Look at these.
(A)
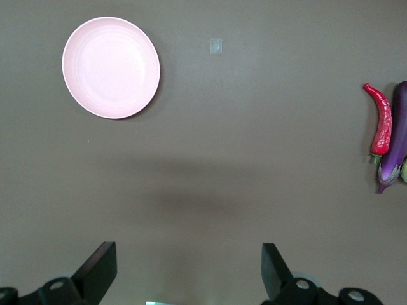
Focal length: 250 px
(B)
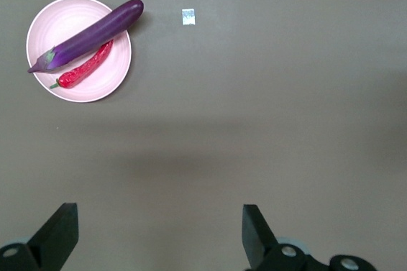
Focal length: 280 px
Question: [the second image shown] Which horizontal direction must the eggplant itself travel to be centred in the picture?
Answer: Right

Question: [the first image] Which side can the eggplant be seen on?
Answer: Right

